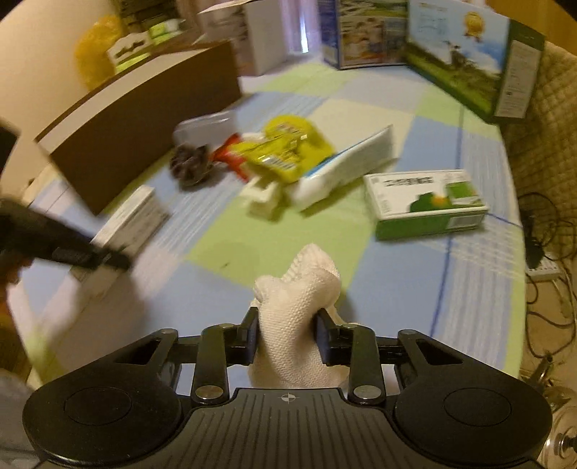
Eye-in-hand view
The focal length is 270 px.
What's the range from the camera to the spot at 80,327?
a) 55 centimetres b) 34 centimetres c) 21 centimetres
c
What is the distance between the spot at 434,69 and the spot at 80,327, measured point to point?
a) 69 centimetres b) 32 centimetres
a
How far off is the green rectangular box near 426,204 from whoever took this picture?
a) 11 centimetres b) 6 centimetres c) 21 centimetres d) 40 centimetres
c
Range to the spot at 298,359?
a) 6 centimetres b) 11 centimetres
b
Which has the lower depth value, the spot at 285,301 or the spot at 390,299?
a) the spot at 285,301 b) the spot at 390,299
a
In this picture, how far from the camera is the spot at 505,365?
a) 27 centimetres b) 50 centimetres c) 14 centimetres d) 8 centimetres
c
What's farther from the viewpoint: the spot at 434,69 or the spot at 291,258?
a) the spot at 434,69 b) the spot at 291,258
a
